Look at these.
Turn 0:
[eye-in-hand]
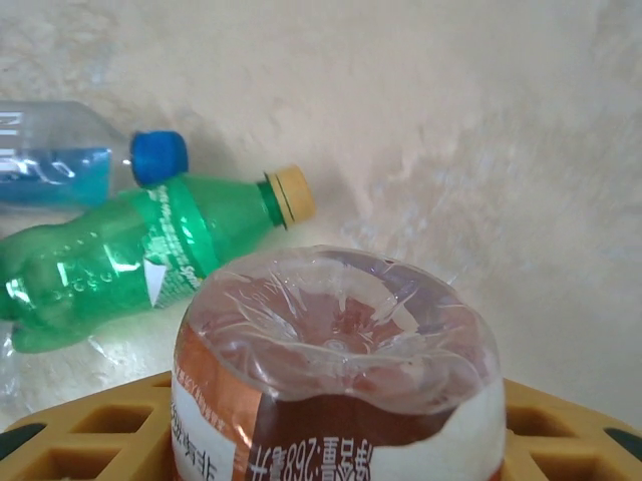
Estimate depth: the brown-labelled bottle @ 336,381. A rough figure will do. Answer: ~5 cm
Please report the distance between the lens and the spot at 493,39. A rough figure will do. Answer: ~26 cm
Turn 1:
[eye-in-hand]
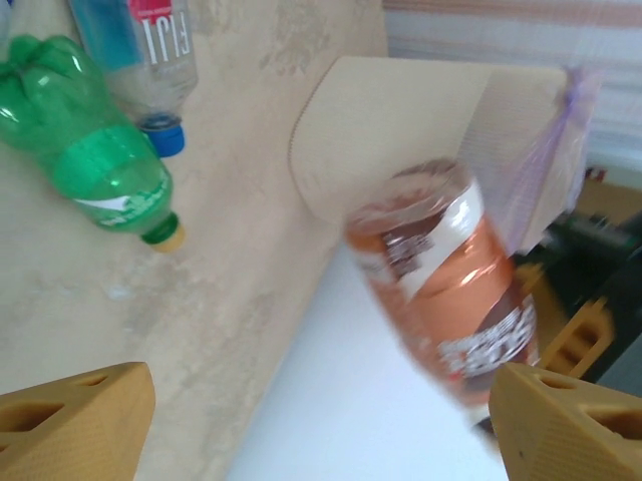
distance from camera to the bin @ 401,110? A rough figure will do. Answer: ~45 cm
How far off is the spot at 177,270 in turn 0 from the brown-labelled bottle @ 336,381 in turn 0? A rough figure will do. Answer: ~14 cm
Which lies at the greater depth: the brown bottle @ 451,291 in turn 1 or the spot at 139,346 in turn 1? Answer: the spot at 139,346 in turn 1
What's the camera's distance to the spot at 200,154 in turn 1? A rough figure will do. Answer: ~36 cm
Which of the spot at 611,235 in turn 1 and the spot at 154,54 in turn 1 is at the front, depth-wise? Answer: the spot at 611,235 in turn 1
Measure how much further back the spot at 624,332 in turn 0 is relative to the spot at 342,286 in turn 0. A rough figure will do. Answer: ~14 cm
